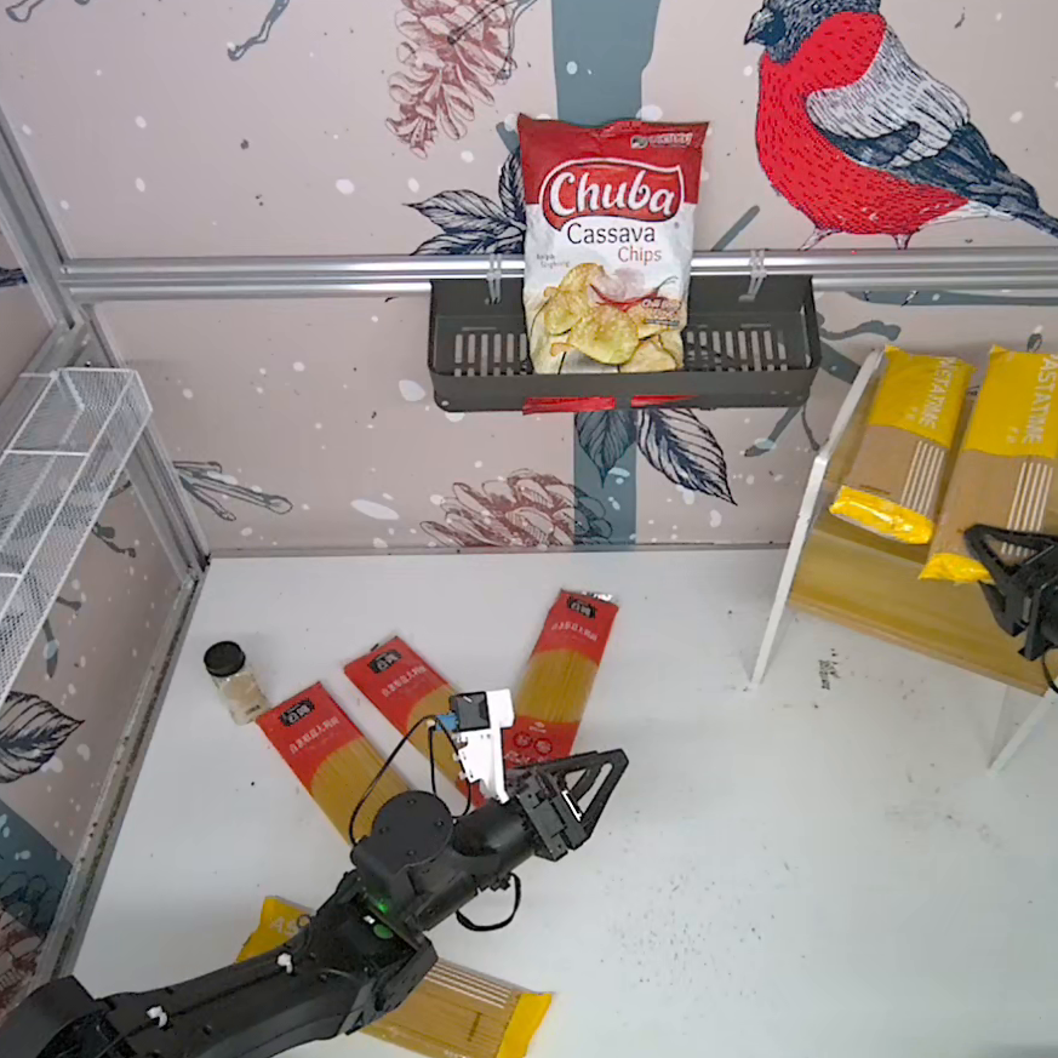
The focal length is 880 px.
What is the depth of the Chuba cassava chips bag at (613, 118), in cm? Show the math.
Endpoints: (519, 113), (707, 123)
Physical span ~ 18.3 cm
Span in the image = sqrt((707 - 519)**2 + (123 - 113)**2) = 188 px
Depth = focal length * physical span / span in the image = 880 * 18.3 / 188 = 85.7 cm
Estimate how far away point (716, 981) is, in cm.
86.0
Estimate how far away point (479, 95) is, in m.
0.851
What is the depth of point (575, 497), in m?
1.224
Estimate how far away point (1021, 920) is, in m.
0.893
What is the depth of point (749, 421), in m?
1.139
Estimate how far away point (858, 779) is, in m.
1.001
